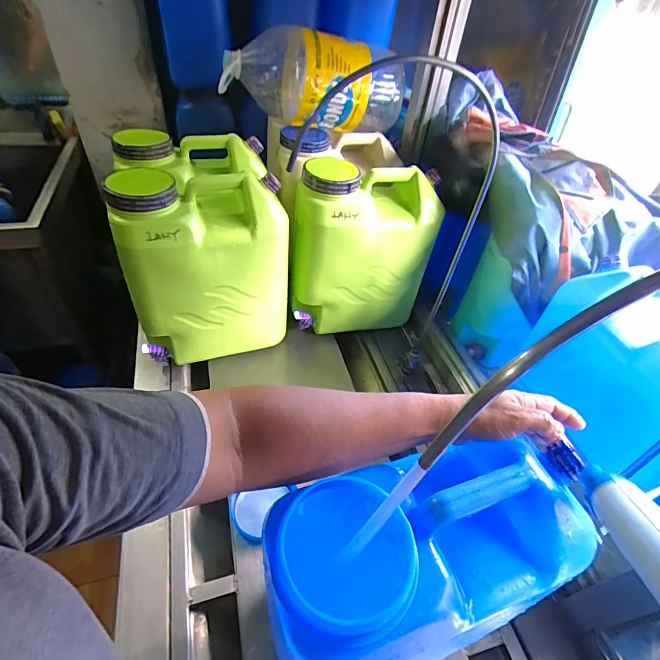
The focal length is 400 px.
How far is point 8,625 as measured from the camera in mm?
197

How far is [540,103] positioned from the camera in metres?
1.161

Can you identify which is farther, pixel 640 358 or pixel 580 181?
pixel 580 181

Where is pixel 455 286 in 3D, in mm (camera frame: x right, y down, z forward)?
(331, -114, 1052)

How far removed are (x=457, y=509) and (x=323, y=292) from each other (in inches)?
27.17

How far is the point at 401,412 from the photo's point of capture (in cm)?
39.8

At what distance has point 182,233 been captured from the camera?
2.423 feet

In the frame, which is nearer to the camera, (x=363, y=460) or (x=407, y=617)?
(x=407, y=617)

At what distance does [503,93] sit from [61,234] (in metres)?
1.483

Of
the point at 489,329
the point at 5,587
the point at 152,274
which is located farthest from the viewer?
the point at 489,329

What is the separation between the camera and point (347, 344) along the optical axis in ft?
3.674

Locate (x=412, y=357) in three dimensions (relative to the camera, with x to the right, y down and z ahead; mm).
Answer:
(213, 70, 1023)

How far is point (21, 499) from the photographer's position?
0.200 metres

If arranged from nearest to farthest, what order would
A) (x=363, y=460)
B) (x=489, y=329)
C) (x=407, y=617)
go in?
(x=407, y=617) < (x=363, y=460) < (x=489, y=329)

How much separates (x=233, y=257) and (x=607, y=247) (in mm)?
760

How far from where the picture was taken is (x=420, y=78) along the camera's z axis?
994 mm

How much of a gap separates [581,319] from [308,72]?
956 millimetres

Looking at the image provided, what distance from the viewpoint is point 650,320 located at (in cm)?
67.6

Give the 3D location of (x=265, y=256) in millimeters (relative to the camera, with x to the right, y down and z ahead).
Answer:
(-134, -154, 833)

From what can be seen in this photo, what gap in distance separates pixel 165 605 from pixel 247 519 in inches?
7.01

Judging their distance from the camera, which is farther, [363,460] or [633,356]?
[633,356]

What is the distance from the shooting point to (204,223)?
2.619 ft
